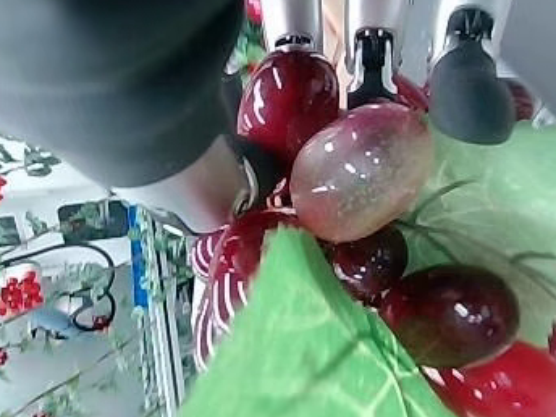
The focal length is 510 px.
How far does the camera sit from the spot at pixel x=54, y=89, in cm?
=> 6.1 cm
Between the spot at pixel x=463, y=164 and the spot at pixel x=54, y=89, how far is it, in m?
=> 0.095 m
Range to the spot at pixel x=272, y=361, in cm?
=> 10.1 cm
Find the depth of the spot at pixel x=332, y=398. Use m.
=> 0.105 m
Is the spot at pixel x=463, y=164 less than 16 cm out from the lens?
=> yes
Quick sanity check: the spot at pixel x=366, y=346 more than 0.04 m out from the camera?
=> yes
